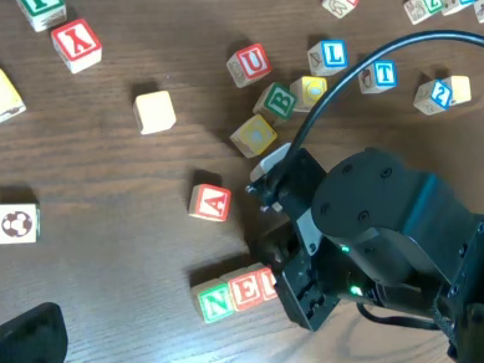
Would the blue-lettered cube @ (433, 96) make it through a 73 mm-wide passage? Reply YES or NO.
YES
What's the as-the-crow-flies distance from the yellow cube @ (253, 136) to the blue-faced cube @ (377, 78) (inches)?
roughly 6.7 in
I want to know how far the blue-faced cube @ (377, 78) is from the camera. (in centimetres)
roughly 46.0 cm
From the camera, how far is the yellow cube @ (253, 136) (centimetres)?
roughly 39.7 cm
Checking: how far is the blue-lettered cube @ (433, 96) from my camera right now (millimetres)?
roughly 489 mm
